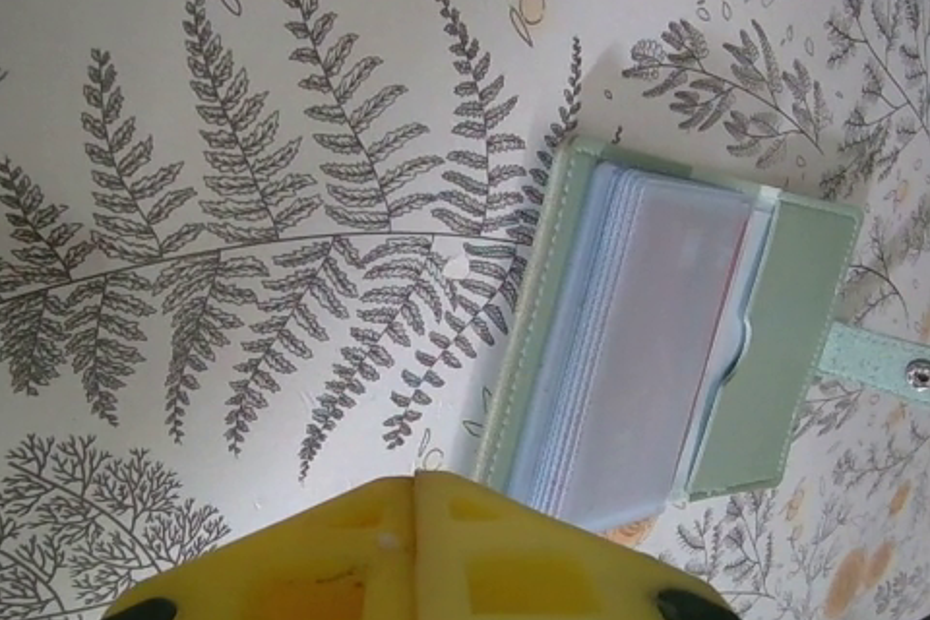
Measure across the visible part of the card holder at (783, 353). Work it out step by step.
True span ≈ 10.2 cm
Opposite edges: (696, 498), (778, 191)
Span in the image = √((778 − 696)² + (498 − 191)²) = 318 px
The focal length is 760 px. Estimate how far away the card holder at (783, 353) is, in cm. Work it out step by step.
Distance from the camera = focal length × true span ÷ span in the image = 760 × 10.2 ÷ 318 = 24.4 cm
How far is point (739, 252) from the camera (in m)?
0.209
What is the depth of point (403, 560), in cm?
7.0
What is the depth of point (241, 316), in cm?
13.8
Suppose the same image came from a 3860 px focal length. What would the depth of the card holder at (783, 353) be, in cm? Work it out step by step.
Distance from the camera = focal length × true span ÷ span in the image = 3860 × 10.2 ÷ 318 = 123.8 cm
